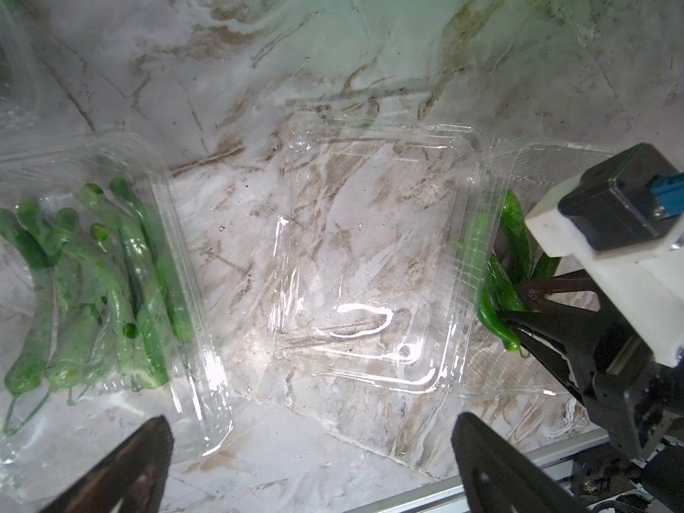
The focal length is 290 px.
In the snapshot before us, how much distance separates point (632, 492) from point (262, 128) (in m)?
0.561

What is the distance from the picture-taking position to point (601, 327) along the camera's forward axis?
0.177 meters

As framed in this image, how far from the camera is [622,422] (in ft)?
0.529

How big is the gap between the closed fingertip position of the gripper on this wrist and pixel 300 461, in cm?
20.7

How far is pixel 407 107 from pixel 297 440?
10.69 inches

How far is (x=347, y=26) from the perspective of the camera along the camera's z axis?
0.195m

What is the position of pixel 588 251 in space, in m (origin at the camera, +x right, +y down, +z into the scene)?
(0.115, -0.002, 0.149)

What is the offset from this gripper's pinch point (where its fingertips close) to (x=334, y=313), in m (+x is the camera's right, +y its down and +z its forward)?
(0.002, -0.009, 0.142)

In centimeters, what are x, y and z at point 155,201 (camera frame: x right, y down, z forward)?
(-12.6, -3.4, 18.4)

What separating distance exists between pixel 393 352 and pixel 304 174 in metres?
0.161

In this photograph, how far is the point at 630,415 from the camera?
15.8 cm

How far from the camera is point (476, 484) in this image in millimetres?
85

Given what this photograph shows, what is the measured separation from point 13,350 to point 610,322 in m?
0.380

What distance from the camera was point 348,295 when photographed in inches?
9.26

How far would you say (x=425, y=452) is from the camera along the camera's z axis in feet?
0.955

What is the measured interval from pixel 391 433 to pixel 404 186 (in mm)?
214

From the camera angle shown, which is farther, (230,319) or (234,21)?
(230,319)

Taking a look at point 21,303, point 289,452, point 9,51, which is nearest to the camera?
point 9,51

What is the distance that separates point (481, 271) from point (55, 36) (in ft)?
1.049

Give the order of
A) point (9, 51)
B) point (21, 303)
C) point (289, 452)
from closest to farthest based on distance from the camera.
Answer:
1. point (9, 51)
2. point (21, 303)
3. point (289, 452)

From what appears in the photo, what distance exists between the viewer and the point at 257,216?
20.4cm

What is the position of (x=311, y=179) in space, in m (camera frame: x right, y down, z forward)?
(-0.024, -0.052, 0.209)

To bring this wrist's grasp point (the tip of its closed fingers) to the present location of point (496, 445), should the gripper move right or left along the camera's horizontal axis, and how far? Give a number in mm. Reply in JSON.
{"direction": "right", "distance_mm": 50}

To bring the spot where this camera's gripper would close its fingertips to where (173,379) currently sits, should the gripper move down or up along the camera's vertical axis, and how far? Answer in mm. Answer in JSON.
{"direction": "down", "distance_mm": 37}

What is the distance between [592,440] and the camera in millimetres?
349

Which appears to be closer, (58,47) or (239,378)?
(58,47)

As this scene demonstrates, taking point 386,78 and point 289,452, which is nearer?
point 386,78
